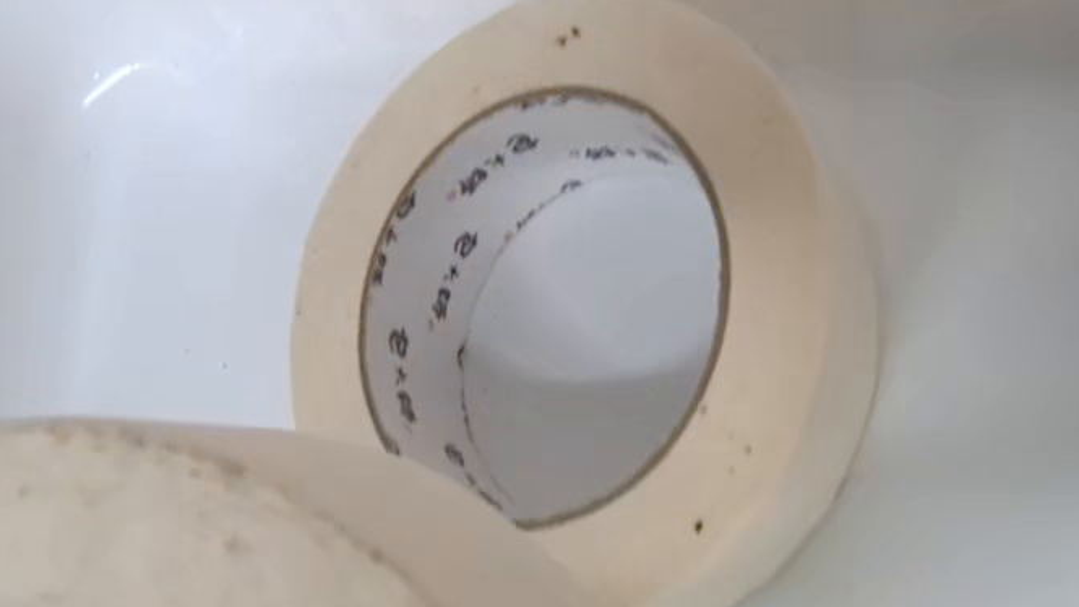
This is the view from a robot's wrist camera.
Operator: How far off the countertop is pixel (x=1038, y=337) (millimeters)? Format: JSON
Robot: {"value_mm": 0}
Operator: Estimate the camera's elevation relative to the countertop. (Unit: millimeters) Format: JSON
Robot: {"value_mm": 214}
